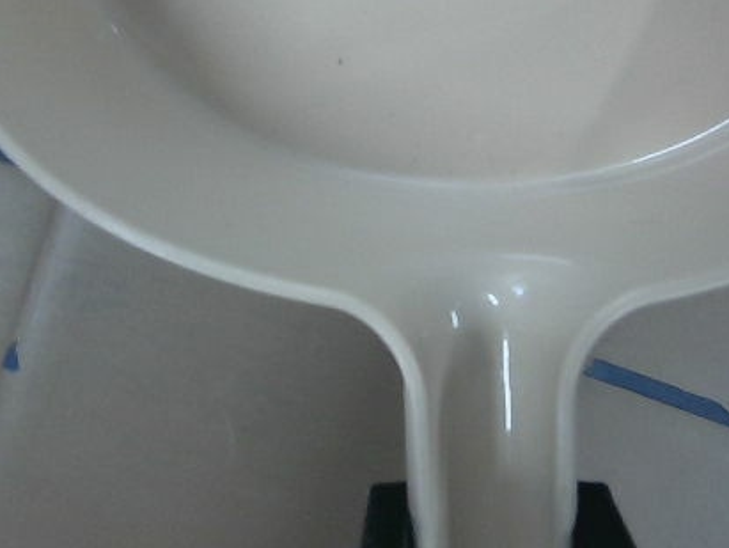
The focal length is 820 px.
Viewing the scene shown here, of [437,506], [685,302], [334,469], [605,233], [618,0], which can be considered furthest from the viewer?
[334,469]

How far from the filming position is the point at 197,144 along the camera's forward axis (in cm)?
19.4

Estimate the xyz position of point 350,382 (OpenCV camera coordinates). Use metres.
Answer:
(-0.007, 0.054, 0.417)

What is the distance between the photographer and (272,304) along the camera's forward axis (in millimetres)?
410

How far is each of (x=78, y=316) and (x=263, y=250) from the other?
0.281m

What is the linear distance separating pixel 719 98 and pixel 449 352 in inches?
3.79

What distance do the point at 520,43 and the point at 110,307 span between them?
0.928 ft

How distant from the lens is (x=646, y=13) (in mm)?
184

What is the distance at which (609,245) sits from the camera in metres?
0.157

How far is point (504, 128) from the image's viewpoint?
0.640 feet

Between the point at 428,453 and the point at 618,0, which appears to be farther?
the point at 618,0

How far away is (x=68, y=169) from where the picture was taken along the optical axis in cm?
16.1

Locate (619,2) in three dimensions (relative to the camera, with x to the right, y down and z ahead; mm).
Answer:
(59, -63, 184)

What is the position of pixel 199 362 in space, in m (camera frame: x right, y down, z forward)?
(-0.081, 0.044, 0.417)

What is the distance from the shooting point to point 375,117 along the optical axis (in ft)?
0.651

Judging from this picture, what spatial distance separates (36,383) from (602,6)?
0.341m

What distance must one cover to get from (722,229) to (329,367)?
0.283 meters

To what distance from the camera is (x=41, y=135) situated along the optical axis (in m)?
0.163

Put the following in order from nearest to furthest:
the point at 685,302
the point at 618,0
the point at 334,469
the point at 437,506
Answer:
1. the point at 437,506
2. the point at 618,0
3. the point at 685,302
4. the point at 334,469

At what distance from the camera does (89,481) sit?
1.419ft

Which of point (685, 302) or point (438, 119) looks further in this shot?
point (685, 302)

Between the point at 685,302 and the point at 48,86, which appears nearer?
the point at 48,86

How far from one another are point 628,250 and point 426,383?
4.8 cm
